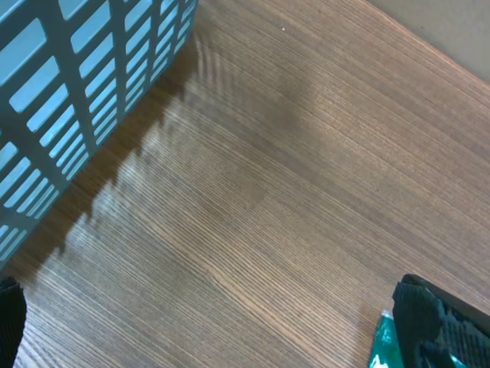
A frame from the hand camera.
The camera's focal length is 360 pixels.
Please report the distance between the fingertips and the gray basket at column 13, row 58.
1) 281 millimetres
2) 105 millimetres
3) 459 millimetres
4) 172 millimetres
2
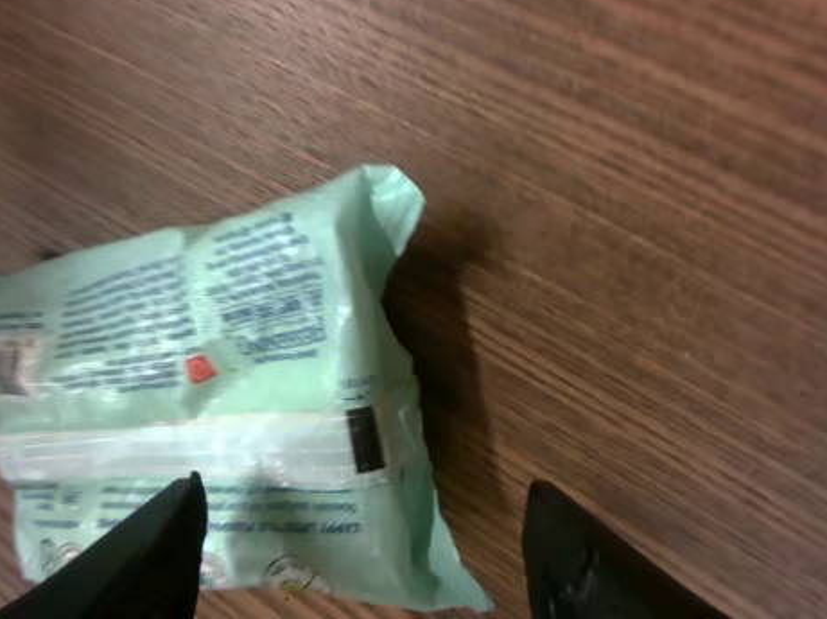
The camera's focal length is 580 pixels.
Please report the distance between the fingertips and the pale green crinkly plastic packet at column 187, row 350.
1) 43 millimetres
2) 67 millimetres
1
